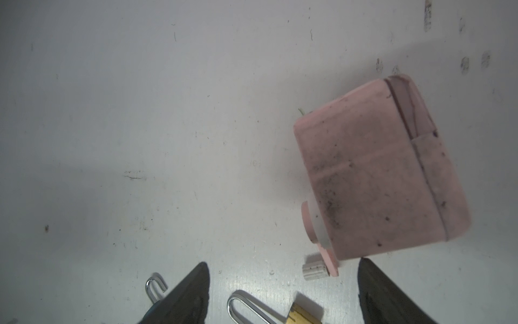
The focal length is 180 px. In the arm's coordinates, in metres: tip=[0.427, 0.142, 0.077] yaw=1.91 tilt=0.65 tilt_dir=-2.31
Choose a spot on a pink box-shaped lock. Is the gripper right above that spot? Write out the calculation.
Pink box-shaped lock: pixel (378, 173)
Where the gripper would land: (300, 243)
Gap right in the image ≈ 0.050 m
Gap up in the image ≈ 0.048 m
Image right, in the arm's axes = (cos(yaw), sin(yaw)) = (cos(1.91), sin(1.91)) = (-0.333, 0.943)
Image up, in the arm's axes = (-sin(yaw), cos(yaw)) = (-0.943, -0.333)
Move = gap right · image right + gap up · image up = 0.050 · (-0.333, 0.943) + 0.048 · (-0.943, -0.333) = (-0.062, 0.031) m
Goal = tip + move = (0.427, 0.142) + (-0.062, 0.031) = (0.365, 0.173) m
Length of the move = √((-0.062)² + 0.031²) = 0.069 m
Lined up (within 0.02 m)? 0.069 ≥ 0.02, so no
